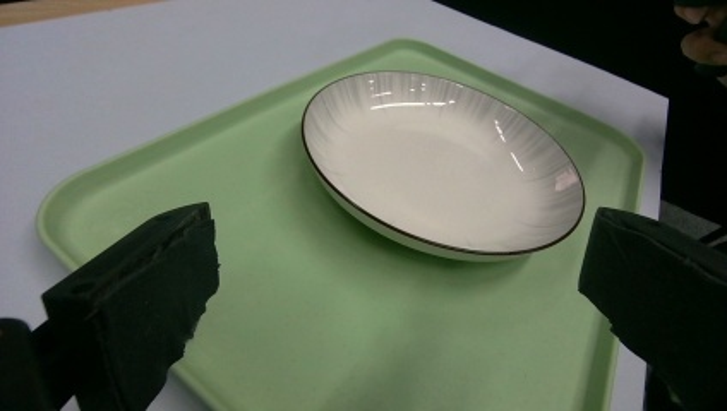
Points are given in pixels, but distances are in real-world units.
**Question:** distance point (x=172, y=348) and point (x=35, y=117)
**Answer:** 24.7 cm.

**Question:** how far between point (x=165, y=286) and point (x=55, y=76)
**Answer:** 29.0 cm.

**Question:** Which lies at a shorter distance from the camera: point (x=35, y=117) or point (x=568, y=362)?
**Answer:** Point (x=568, y=362).

